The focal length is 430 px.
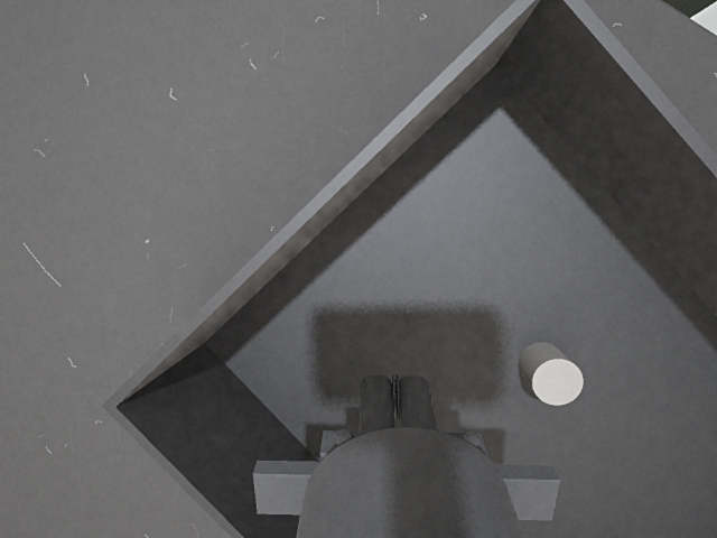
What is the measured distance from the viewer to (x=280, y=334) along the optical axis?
7.87 inches

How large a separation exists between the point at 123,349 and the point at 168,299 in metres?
0.036

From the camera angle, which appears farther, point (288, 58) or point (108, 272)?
point (108, 272)

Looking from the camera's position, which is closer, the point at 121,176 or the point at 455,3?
the point at 455,3

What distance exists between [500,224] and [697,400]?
0.376 ft

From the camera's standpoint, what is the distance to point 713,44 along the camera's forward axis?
0.168 meters

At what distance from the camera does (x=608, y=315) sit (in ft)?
0.605

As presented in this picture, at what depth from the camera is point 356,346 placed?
19.7 centimetres

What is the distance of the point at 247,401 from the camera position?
197 millimetres

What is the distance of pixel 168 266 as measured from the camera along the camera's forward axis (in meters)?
0.203

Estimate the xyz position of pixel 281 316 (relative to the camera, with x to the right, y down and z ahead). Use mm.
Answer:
(-35, 22, 199)

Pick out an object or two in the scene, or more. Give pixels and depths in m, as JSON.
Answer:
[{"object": "cap", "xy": [550, 373], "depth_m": 0.169}, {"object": "bin", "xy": [471, 281], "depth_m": 0.188}]

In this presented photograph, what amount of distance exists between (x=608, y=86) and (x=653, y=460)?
0.541 feet

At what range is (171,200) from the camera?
0.198 meters

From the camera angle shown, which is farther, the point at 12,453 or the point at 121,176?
the point at 12,453

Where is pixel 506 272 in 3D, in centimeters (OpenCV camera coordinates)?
(6.4, 0.2, 18.6)

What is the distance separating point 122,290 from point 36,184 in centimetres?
6.3

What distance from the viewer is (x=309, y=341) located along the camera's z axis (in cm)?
19.9
